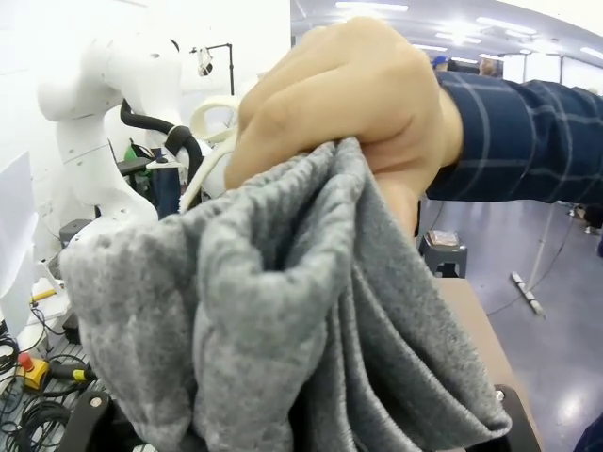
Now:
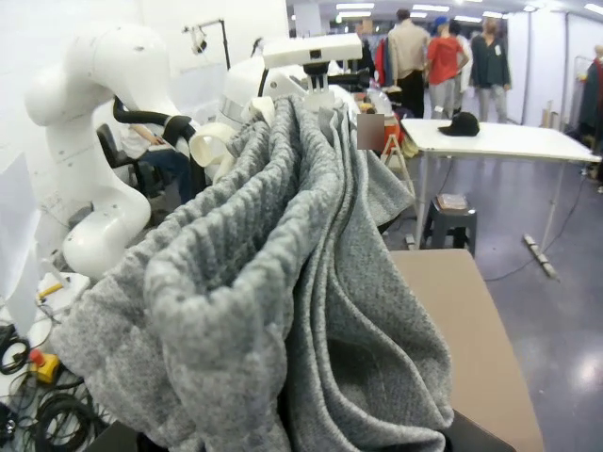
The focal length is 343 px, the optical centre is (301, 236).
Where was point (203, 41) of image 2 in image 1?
[209, 64]
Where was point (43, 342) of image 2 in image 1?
[33, 346]
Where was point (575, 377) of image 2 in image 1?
[561, 409]
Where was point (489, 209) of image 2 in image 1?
[477, 248]
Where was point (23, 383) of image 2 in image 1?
[7, 388]
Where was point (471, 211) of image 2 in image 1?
[462, 247]
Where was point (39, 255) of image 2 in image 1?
[35, 258]
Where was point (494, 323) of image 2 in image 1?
[495, 347]
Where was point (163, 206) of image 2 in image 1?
hidden
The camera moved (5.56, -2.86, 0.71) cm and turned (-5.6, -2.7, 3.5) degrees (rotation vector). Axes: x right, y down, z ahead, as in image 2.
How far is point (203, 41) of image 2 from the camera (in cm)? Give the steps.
Match in image 1: (209, 64)
Lens distortion: too large to triangulate
Depth by eye ~ 216.1 cm
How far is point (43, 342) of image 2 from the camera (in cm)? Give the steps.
Match in image 1: (33, 346)
Lens distortion: too large to triangulate
Depth by eye ~ 73.9 cm
